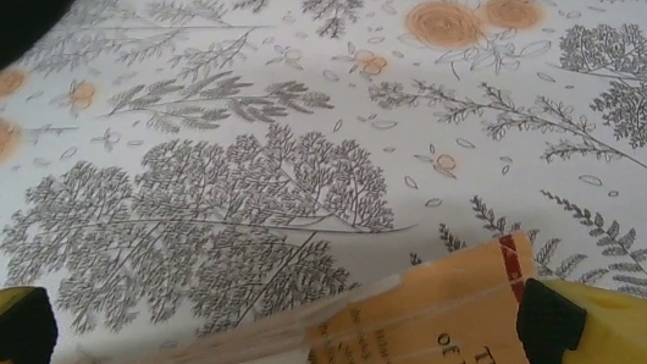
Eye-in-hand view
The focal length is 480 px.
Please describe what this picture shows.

A worn orange item with printed lettering lies on a white surface patterned with leafy branches and orange flowers, with black and yellow gripper parts at the lower edges.

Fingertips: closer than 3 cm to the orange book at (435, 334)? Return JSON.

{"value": false}

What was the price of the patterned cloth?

The photo cannot show that.

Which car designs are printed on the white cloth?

The cloth is printed with plants and flowers rather than cars.

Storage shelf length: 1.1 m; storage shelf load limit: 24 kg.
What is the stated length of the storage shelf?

The storage shelf is stated to be 1.1 m long.

